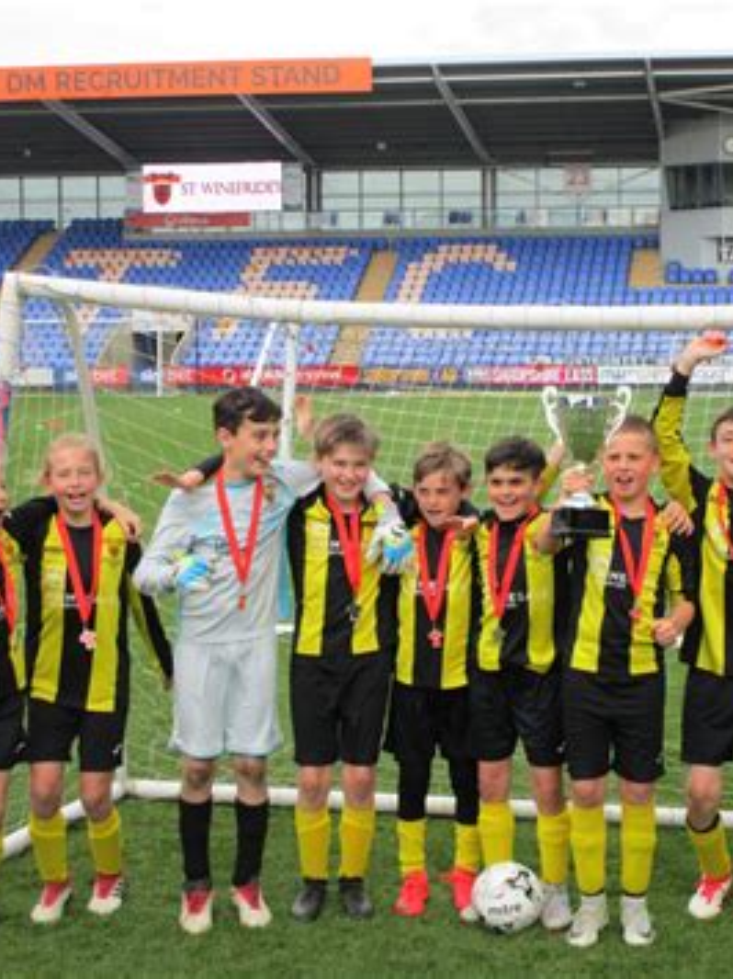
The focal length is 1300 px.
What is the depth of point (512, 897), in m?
3.77
